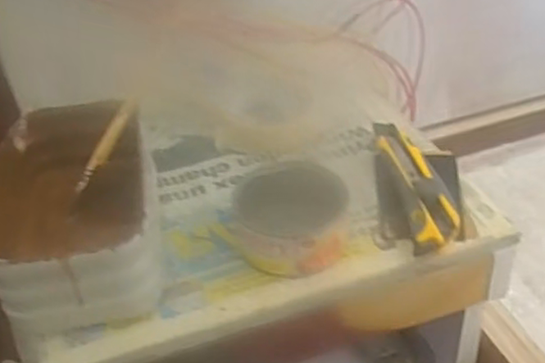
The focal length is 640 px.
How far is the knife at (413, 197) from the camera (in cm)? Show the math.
Edge pixels: (410, 138), (415, 255)
Actual size parallel to the image plane ≈ 9.5 cm
Size in the image = √((415 − 410)² + (255 − 138)²) = 117 px
Distance = focal length × actual size ÷ size in the image = 640 × 9.5 ÷ 117 = 52.0 cm
